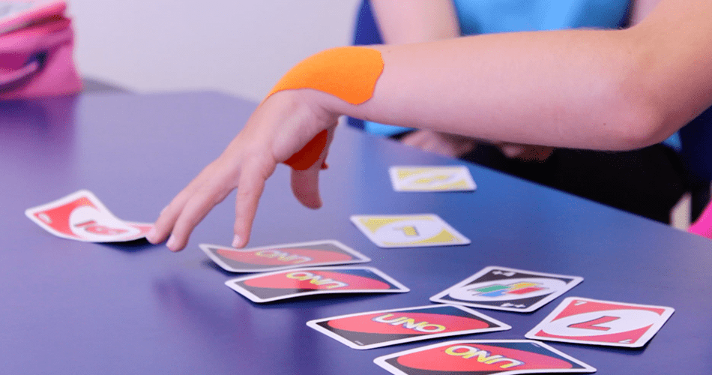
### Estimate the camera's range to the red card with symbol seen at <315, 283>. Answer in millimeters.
Roughly 666 millimetres from the viewpoint.

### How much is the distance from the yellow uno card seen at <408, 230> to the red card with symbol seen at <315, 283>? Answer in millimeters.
Around 129 millimetres.

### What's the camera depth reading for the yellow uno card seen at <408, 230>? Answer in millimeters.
Approximately 776 millimetres.

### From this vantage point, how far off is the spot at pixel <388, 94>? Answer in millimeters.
Roughly 695 millimetres.

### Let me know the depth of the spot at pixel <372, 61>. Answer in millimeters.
About 700 millimetres from the camera.

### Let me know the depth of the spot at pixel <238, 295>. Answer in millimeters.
The depth is 653 millimetres.

